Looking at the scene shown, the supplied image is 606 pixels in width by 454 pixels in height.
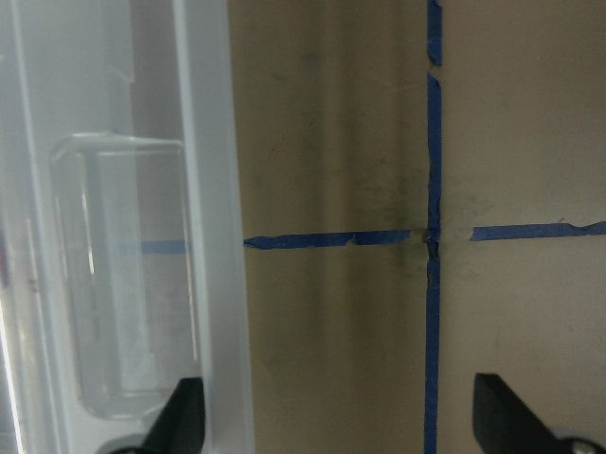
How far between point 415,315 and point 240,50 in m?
0.228

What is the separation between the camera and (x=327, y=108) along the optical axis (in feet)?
1.002

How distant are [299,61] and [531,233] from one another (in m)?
0.209

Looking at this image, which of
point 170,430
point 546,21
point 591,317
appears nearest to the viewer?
point 170,430

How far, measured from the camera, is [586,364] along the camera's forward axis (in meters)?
0.340

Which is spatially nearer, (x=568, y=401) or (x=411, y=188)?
(x=411, y=188)

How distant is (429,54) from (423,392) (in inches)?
9.89

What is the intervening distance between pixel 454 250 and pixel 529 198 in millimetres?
66

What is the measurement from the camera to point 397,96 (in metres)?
0.306

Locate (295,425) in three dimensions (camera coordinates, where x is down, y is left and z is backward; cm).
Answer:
(15.6, 1.0, -33.9)

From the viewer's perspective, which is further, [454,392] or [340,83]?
[454,392]

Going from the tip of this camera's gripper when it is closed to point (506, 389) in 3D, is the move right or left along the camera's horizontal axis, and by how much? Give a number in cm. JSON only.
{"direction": "right", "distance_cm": 4.9}

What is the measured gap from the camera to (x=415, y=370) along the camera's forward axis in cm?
33.6

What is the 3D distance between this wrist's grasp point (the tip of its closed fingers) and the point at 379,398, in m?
0.199

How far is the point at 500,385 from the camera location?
13.5 centimetres

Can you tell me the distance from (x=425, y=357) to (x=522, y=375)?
0.257ft

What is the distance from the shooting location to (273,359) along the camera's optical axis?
1.084 feet

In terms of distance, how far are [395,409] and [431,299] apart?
0.092 metres

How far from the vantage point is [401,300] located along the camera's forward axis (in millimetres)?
327

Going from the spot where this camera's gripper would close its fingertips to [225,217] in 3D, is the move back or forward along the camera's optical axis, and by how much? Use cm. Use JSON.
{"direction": "forward", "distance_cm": 2.2}

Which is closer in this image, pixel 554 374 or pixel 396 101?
pixel 396 101

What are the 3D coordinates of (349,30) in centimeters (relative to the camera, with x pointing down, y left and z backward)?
(-13.2, -2.8, -29.8)

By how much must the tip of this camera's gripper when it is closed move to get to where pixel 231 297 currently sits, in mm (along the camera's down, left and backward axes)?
(-29, 43, -25)

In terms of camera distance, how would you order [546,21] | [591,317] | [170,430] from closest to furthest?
1. [170,430]
2. [546,21]
3. [591,317]

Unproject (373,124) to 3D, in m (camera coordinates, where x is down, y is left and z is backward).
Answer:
(-0.070, -0.046, -0.308)

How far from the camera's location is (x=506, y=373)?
33.9 centimetres

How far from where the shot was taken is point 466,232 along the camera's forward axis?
0.322 metres
